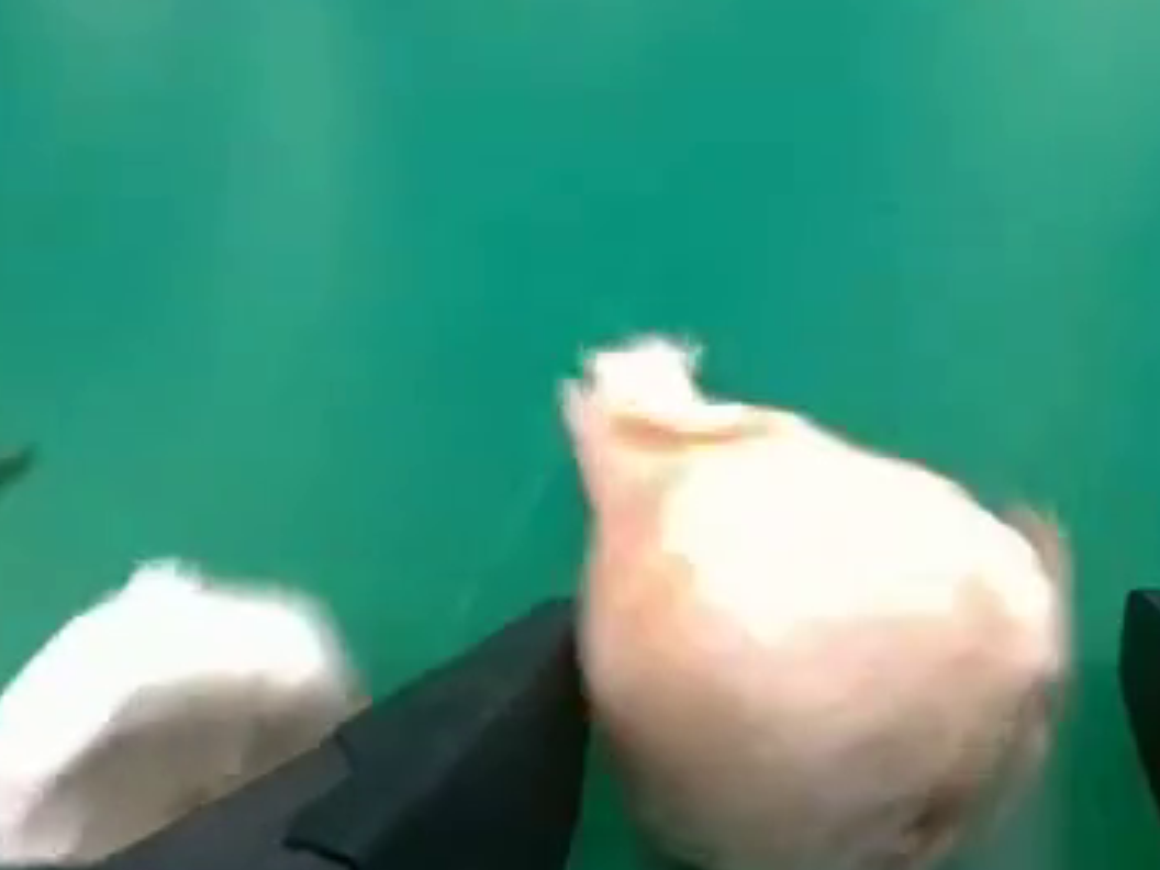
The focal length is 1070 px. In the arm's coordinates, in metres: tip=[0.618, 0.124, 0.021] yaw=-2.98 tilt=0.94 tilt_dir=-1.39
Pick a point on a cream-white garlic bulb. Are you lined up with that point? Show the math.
Cream-white garlic bulb: pixel (809, 654)
Going straight down, the gripper lands at: (844, 656)
Offset right in the picture ≈ -0.004 m
Offset up in the picture ≈ -0.008 m
Picture right, in the arm's axes = (cos(yaw), sin(yaw)) = (cos(-2.98), sin(-2.98)) = (-0.987, -0.161)
Picture up, in the arm's axes = (-sin(yaw), cos(yaw)) = (0.161, -0.987)
Move = offset right × picture right + offset up × picture up = -0.004 × (-0.987, -0.161) + (-0.008) × (0.161, -0.987) = (0.003, 0.009) m
Target = tip + move = (0.618, 0.124) + (0.003, 0.009) = (0.621, 0.133) m
Distance to move = √(0.003² + 0.009²) = 0.009 m
Lined up (within 0.02 m)? 0.009 < 0.02, so yes
